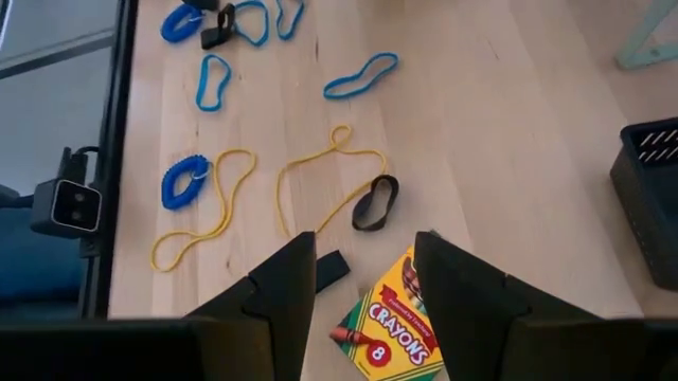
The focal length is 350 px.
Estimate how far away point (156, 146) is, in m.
0.370
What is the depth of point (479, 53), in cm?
32.2
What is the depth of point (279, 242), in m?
0.303
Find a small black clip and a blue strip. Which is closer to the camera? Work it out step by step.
Small black clip: pixel (215, 36), depth ≈ 39.2 cm
Blue strip: pixel (382, 56), depth ≈ 34.4 cm
Comparison: 34.4 < 39.2
Closer to the camera: blue strip
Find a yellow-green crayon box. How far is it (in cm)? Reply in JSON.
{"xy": [382, 334], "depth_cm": 25.0}
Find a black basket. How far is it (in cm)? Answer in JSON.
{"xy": [643, 174], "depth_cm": 21.1}
